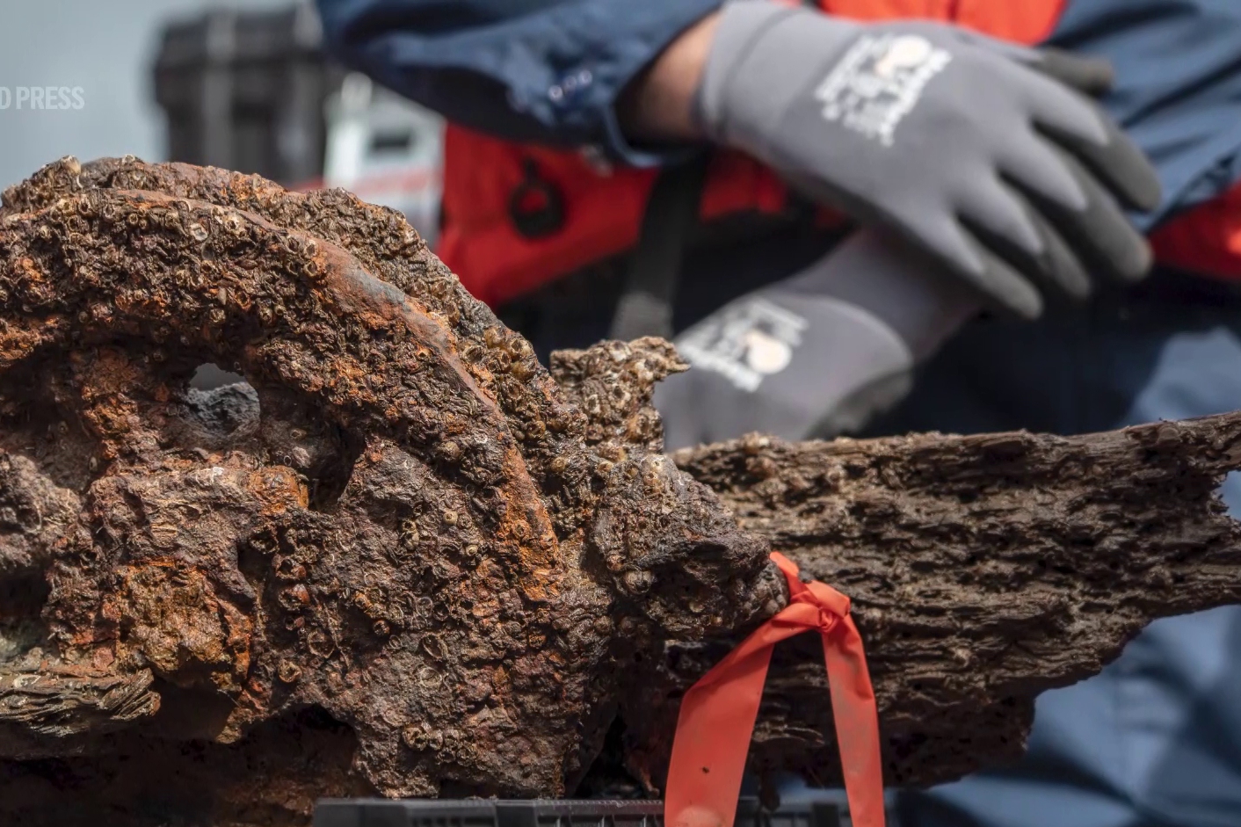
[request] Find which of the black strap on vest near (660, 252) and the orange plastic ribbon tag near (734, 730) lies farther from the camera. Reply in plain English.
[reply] Of the black strap on vest near (660, 252) and the orange plastic ribbon tag near (734, 730), the camera is farther from the black strap on vest.
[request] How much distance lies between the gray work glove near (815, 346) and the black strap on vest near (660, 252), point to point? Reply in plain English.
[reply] Measured point to point, the gray work glove near (815, 346) and the black strap on vest near (660, 252) are 86 mm apart.
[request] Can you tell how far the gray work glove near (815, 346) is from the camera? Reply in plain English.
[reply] Looking through the camera, the gray work glove near (815, 346) is about 1104 mm away.
